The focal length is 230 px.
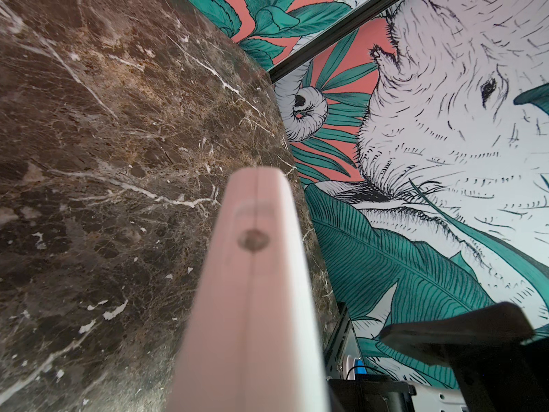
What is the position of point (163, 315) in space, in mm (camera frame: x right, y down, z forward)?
(-112, 102, 228)

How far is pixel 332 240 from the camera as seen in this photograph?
73.6 cm

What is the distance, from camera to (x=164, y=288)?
0.236 metres

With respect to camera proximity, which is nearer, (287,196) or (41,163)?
(287,196)

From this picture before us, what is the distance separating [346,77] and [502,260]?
578 mm

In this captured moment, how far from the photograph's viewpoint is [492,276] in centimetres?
57.4

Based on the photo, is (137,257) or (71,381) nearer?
(71,381)

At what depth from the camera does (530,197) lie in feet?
1.753

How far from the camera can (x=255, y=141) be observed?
507mm

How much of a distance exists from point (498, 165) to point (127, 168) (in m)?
0.740

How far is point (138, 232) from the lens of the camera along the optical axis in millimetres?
227

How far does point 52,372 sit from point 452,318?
26.0cm

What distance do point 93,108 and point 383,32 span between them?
0.734 meters

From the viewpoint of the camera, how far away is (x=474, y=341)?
0.145m

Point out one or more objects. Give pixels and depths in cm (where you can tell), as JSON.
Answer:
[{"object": "remote control", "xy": [252, 303]}, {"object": "tabletop", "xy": [81, 142], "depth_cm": 20.1}]

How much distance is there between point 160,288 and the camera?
0.232 metres

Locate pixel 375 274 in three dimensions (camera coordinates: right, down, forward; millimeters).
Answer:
(287, 182, 686)

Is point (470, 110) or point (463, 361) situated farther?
point (470, 110)
